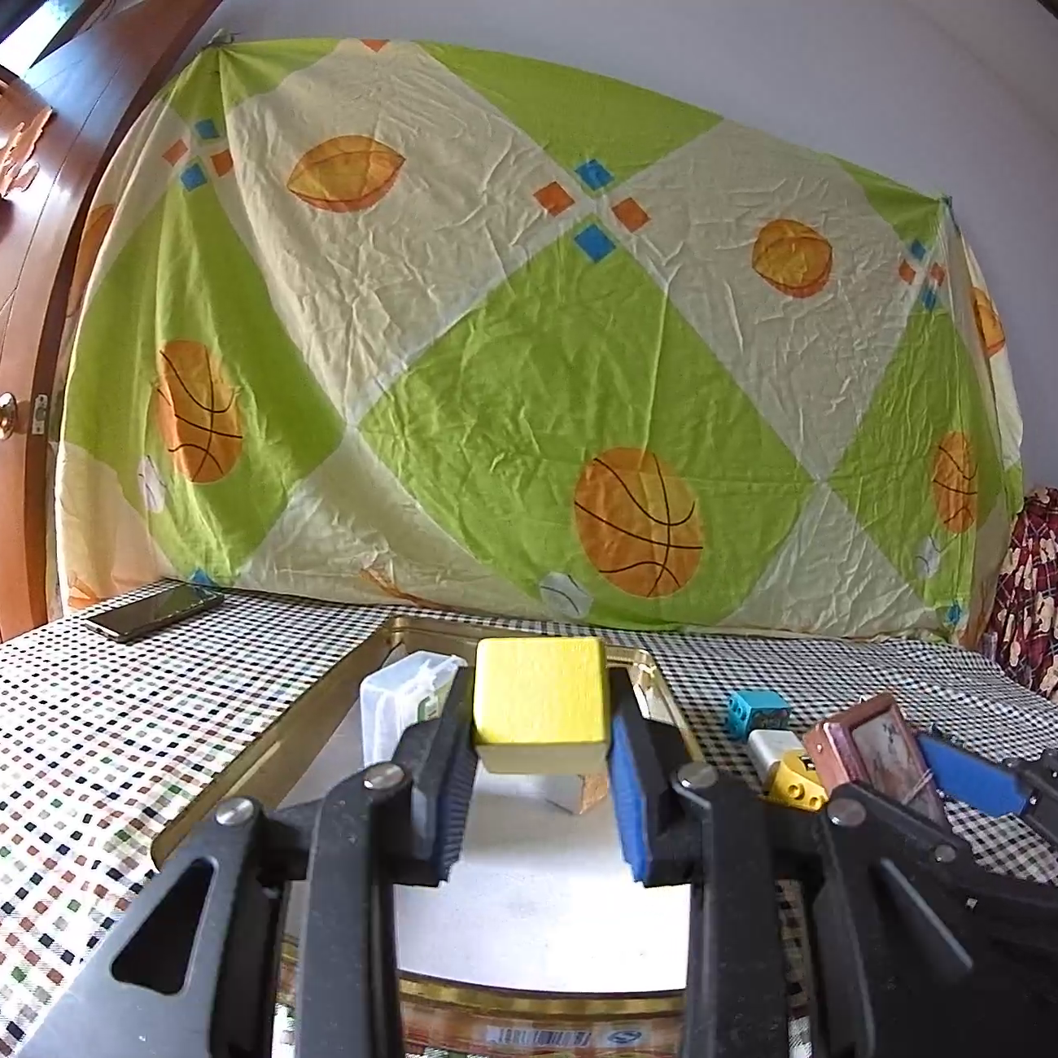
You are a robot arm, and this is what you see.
The yellow block measures 28 mm across.
Between the phone and the picture box, the nearer to the camera turns out to be the picture box.
Relative to the camera, the gold tray sits at a depth of 178 mm.
